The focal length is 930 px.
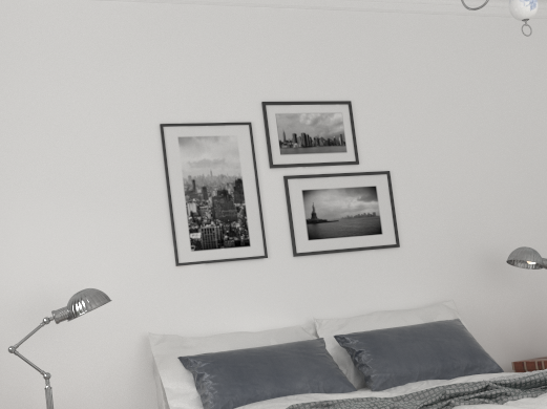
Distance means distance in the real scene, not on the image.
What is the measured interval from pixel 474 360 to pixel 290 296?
1140mm

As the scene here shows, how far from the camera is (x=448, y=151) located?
6046mm

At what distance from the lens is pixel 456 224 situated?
5968 mm

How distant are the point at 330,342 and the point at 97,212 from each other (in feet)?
4.83

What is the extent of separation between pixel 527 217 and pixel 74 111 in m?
3.02

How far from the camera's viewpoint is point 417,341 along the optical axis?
5.06m

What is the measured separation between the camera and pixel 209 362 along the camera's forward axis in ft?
15.5

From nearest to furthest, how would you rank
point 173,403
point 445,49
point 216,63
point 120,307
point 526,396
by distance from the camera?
point 526,396 < point 173,403 < point 120,307 < point 216,63 < point 445,49

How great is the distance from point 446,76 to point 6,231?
295 cm

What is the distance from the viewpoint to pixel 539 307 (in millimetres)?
6095

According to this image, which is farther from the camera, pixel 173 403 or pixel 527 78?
pixel 527 78

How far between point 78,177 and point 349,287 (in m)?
1.70

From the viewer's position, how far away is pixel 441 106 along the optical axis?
609 centimetres

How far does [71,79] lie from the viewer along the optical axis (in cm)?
524

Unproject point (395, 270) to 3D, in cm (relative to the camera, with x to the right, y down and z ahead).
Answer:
(76, 41, 575)

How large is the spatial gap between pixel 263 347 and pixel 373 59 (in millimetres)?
2108

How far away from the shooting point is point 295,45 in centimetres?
577

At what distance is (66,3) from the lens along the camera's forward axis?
5298mm

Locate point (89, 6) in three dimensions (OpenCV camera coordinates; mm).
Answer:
(-1011, -1094, 5343)

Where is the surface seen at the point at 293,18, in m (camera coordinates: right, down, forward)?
(0.13, -1.14, 5.80)

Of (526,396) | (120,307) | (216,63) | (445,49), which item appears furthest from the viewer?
(445,49)

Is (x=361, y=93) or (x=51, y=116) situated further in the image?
(x=361, y=93)

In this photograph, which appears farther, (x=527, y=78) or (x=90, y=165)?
(x=527, y=78)
